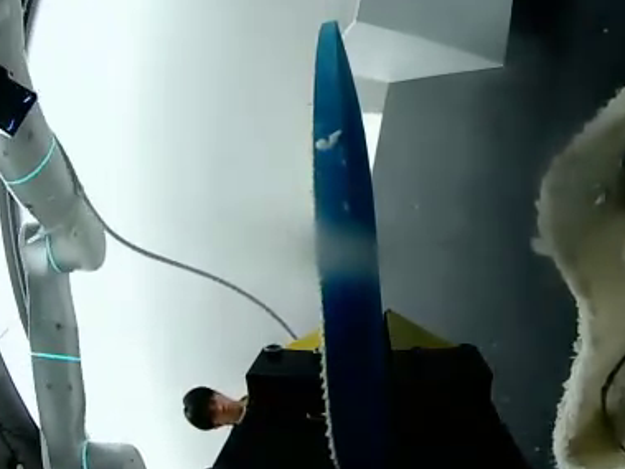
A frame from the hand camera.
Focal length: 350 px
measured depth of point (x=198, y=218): 56 in
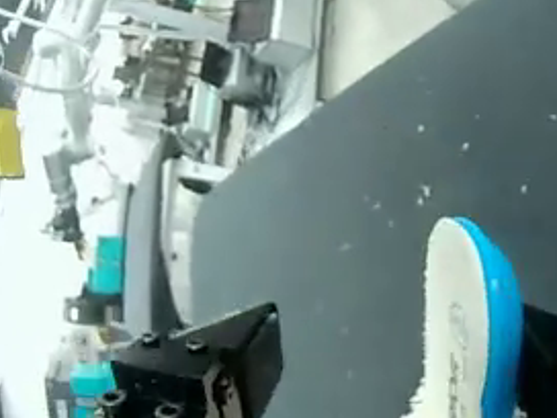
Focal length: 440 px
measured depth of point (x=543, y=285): 6 in
